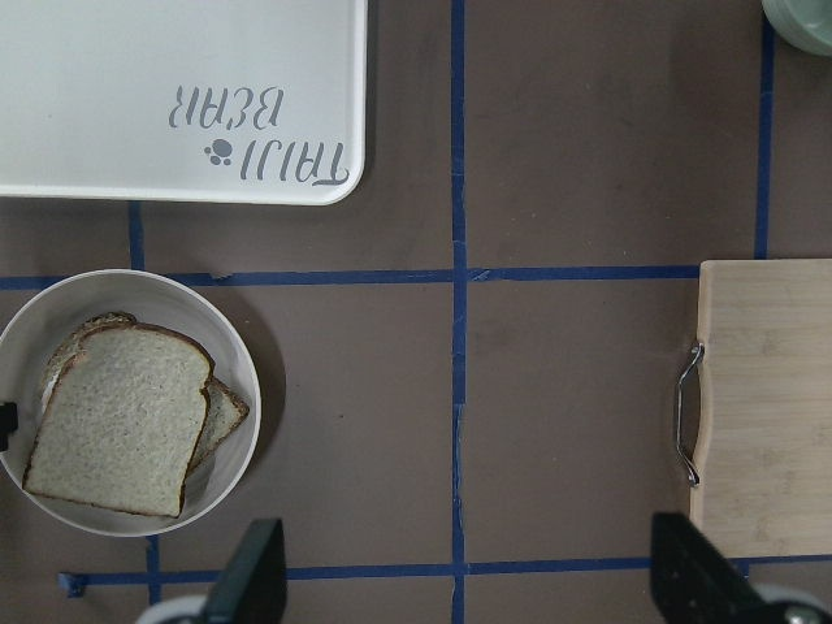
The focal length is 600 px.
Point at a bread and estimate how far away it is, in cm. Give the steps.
Location: (125, 412)
Opposite edges: (99, 505), (148, 325)
Apparent span = √((148 - 99)² + (505 - 325)²) = 187 px
Physical span ≈ 13.3 cm
Distance = focal length · physical span / apparent span = 600 · 13.3 / 187 = 42.7 cm
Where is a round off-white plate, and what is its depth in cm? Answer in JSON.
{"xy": [157, 299], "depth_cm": 45.1}
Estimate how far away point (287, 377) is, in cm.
47.1
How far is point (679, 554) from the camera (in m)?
0.13
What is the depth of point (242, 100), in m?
0.45
